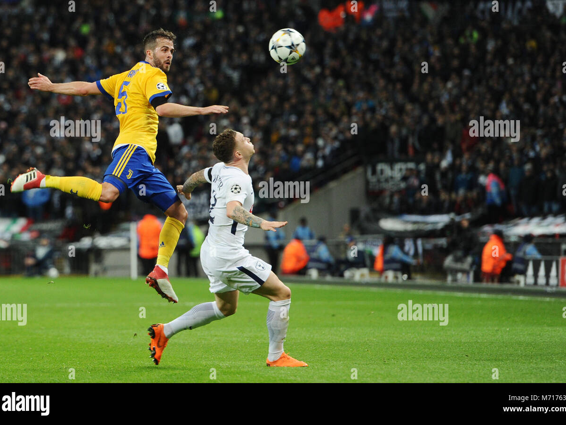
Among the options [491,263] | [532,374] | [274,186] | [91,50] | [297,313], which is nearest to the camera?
[532,374]

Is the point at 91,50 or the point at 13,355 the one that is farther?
the point at 91,50

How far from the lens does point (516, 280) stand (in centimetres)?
1862

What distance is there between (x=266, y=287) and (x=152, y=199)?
1815mm

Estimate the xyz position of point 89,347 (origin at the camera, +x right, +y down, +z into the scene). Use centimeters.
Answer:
(-215, 149, 924)

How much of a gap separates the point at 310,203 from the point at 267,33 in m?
9.04

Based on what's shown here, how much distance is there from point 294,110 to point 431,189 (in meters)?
7.66

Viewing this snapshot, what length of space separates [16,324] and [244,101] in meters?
20.0

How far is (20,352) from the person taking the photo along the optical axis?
8.82 meters

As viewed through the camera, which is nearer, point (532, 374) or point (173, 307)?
point (532, 374)

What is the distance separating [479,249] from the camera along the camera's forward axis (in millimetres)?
19790

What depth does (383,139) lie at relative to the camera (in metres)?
25.8

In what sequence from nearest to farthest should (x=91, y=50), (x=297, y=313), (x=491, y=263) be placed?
(x=297, y=313) → (x=491, y=263) → (x=91, y=50)

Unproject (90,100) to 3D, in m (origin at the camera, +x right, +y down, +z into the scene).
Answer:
(-7.27, -4.22, 31.54)

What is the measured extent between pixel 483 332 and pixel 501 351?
72.8 inches

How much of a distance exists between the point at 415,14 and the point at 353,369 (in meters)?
25.8

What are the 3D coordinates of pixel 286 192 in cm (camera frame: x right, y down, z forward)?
(10, -59, 2536)

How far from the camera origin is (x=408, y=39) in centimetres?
2904

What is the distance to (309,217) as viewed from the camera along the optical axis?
26.4 metres

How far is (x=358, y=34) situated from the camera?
31168 mm

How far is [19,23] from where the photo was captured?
34297 mm

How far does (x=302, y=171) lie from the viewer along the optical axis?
26077 mm

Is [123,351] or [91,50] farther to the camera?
[91,50]
